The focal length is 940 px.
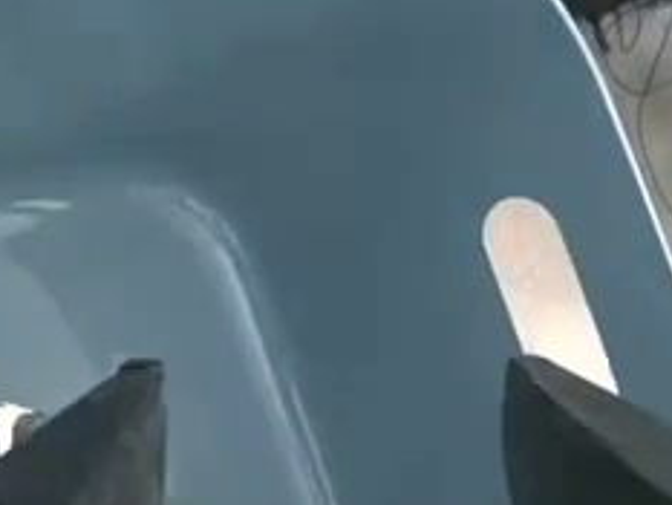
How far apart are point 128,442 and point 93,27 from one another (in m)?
0.115

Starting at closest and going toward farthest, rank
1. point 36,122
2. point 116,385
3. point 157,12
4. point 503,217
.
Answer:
1. point 116,385
2. point 157,12
3. point 36,122
4. point 503,217

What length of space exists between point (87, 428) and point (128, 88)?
0.144 metres

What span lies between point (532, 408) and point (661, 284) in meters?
0.128

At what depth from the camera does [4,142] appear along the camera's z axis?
0.209 meters

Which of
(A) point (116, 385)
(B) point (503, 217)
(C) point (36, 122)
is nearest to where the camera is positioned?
(A) point (116, 385)

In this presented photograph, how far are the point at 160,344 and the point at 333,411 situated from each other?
55mm

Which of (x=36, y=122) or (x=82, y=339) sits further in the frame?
(x=82, y=339)

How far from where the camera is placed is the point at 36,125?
0.683 ft

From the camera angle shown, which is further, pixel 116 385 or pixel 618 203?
pixel 618 203

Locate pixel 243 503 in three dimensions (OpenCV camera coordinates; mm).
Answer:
(-26, 69, 259)

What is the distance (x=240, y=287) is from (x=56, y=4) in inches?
5.15

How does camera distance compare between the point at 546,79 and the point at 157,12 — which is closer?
the point at 157,12

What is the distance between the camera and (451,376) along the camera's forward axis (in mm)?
252

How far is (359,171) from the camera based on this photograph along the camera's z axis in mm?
251

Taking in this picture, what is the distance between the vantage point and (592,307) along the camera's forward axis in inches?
8.93

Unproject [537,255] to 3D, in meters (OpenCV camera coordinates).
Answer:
(0.049, 0.001, 0.233)

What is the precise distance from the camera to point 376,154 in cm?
24.7

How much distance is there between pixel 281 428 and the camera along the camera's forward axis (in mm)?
275

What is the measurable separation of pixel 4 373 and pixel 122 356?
0.034 meters

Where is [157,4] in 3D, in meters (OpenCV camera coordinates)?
(-0.035, -0.048, 0.177)

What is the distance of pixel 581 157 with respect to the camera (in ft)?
0.721

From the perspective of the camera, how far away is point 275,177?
263 millimetres
